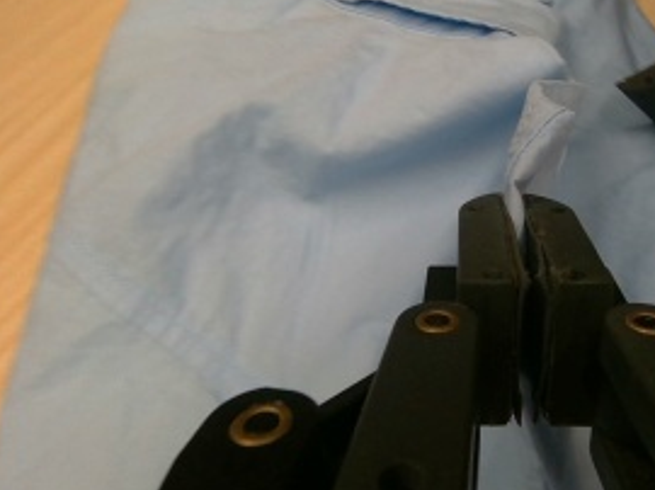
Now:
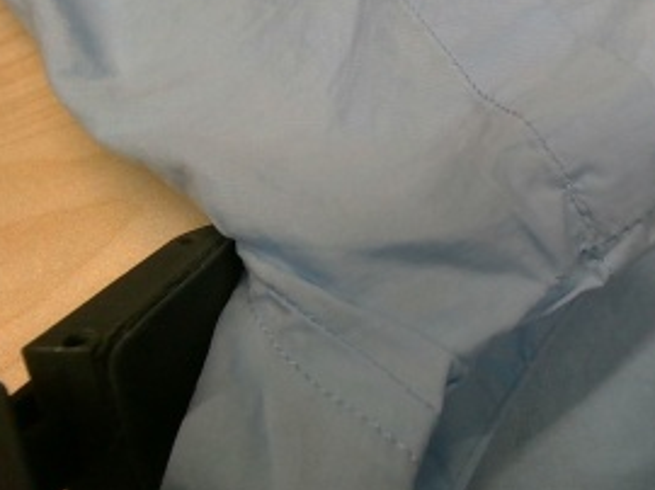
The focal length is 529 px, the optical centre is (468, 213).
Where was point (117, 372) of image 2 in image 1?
on the gripper
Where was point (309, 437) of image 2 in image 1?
out of view
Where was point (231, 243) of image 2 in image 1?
on the gripper
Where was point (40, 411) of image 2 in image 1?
on the gripper
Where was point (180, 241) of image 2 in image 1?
on the gripper
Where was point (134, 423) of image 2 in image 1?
on the gripper
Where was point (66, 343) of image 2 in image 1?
on the gripper
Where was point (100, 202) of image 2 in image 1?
out of view
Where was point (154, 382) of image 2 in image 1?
on the gripper
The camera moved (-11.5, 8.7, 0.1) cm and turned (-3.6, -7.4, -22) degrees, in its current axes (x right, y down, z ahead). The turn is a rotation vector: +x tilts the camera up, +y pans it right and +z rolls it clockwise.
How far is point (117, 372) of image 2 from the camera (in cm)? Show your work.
In image 1: it moves with the camera, so can't triangulate
Depth by eye ≈ 5.9 cm
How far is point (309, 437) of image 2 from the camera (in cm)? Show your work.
In image 1: out of view, so can't triangulate
Depth by eye ≈ 7.2 cm
